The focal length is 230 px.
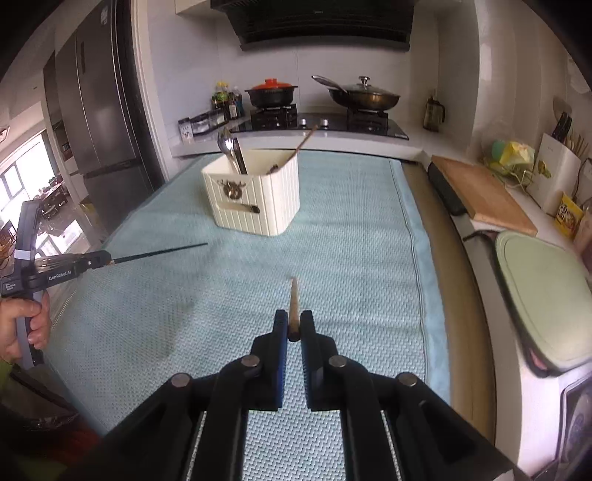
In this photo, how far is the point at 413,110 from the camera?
0.95 m

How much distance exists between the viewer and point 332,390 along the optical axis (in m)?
0.06

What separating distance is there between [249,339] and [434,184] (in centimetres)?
58.4

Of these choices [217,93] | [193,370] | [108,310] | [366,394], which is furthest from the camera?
[217,93]

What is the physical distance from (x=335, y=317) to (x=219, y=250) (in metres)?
0.24

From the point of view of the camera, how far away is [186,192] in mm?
604

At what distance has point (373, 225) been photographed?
0.43 meters

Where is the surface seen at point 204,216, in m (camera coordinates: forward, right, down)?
(0.497, -0.204, -0.093)

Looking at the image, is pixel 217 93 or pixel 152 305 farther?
pixel 217 93

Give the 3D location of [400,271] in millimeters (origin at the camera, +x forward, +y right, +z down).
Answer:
(347, 180, 26)

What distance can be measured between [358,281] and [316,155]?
1.713 ft

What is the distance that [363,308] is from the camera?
306 mm

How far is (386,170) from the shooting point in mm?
622

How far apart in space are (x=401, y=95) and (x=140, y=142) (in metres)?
1.35

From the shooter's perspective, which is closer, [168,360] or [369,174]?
[168,360]

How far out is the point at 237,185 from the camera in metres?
0.37

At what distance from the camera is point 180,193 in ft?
1.99

